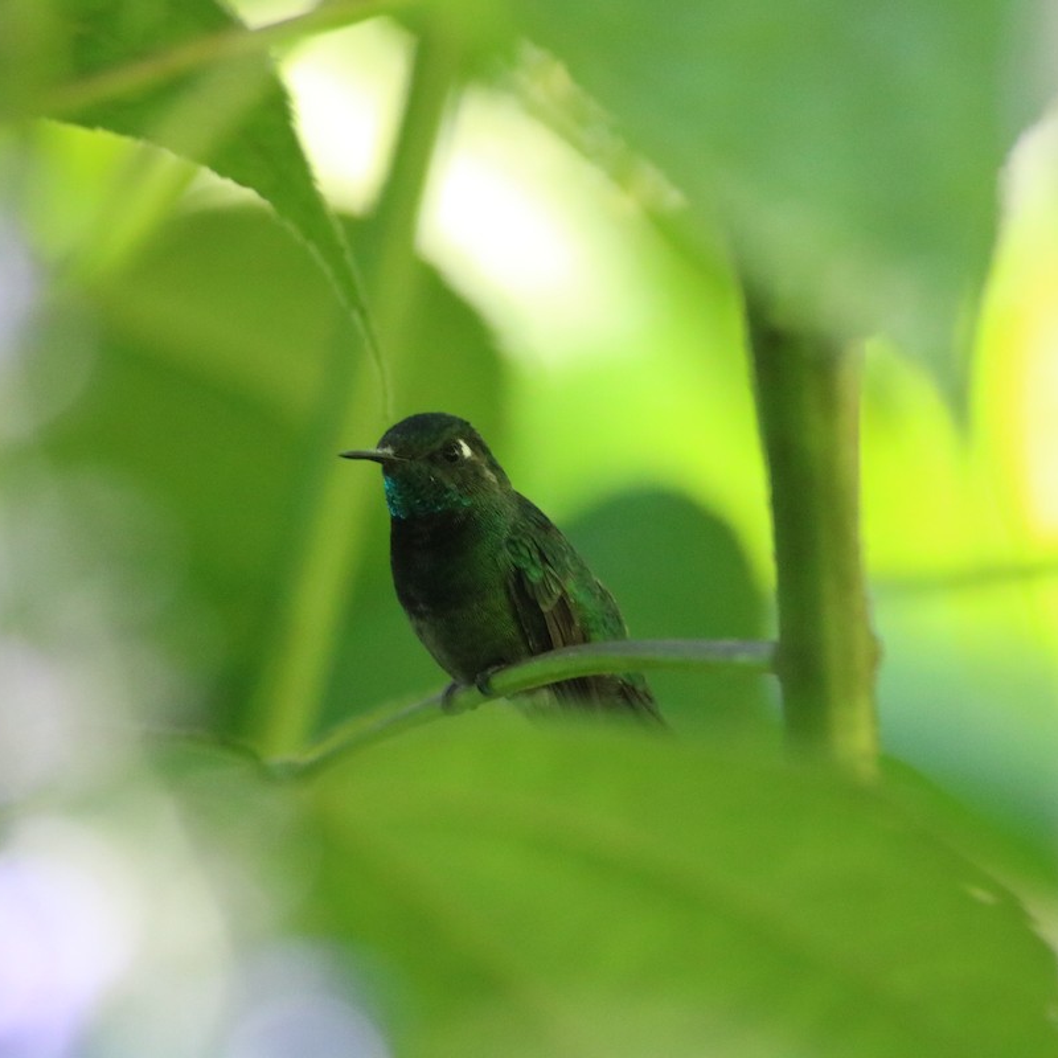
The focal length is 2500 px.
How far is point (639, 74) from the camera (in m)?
0.33
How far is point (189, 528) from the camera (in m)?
0.70
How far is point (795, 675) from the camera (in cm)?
38.9
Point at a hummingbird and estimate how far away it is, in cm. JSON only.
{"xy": [489, 566], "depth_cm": 65.5}
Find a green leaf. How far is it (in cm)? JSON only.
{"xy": [237, 429], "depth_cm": 71.5}
